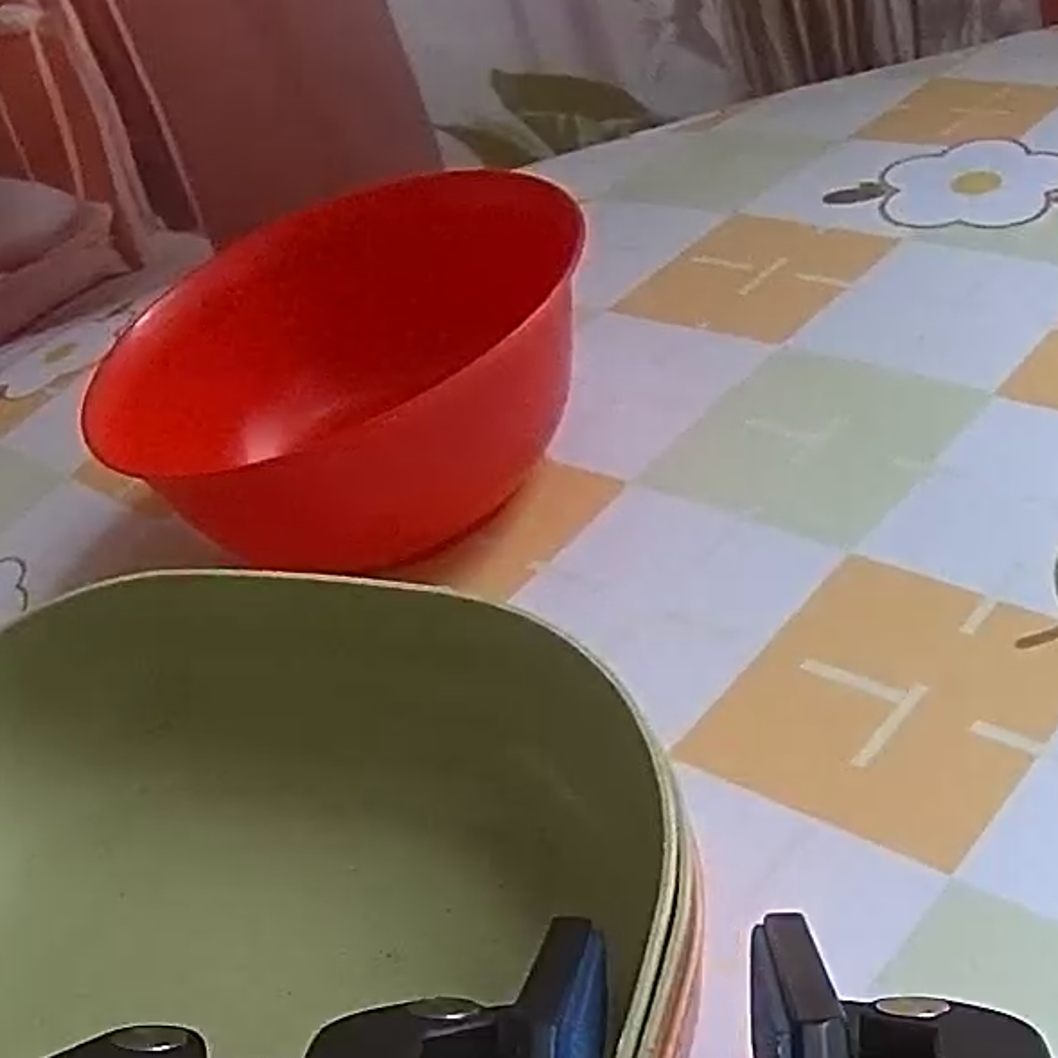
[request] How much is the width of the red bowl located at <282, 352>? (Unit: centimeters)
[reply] about 10.4 centimeters
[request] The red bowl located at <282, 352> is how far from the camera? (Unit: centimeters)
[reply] about 32.6 centimeters
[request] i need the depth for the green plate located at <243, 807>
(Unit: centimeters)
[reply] about 19.5 centimeters
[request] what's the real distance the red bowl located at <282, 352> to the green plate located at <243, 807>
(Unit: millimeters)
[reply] about 166 millimeters
